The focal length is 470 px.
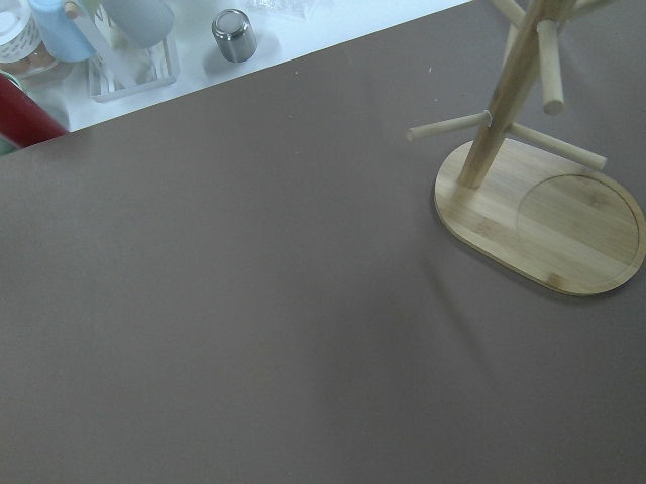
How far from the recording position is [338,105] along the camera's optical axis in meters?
0.555

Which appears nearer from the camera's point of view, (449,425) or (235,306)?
(449,425)

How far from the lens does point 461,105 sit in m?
0.539

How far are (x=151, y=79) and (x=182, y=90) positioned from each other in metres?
0.055

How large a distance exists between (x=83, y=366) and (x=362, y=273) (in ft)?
1.008

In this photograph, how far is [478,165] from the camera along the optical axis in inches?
17.78

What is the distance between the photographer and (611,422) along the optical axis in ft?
1.399

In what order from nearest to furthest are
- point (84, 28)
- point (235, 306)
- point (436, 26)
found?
point (235, 306), point (436, 26), point (84, 28)

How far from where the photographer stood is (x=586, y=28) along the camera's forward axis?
1.818 feet

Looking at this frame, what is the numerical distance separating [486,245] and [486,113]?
0.151 m

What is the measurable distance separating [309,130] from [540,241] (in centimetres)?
28.0

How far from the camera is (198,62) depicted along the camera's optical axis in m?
0.721

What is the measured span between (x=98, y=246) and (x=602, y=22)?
2.111 feet

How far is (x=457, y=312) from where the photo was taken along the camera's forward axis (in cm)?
47.0

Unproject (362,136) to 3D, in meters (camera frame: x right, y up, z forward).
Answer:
(0.045, 0.125, 0.540)

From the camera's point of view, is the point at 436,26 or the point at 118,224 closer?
the point at 118,224

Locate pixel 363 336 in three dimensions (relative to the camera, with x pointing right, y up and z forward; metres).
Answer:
(0.040, -0.092, 0.471)

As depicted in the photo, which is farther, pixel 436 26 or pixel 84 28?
pixel 84 28

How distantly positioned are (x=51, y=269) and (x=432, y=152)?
0.446 metres

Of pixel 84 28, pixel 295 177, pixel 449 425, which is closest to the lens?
pixel 449 425

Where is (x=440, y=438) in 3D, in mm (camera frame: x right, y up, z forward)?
(109, -180, 436)

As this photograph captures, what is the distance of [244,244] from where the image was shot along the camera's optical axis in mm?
514

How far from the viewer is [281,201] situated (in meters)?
0.525
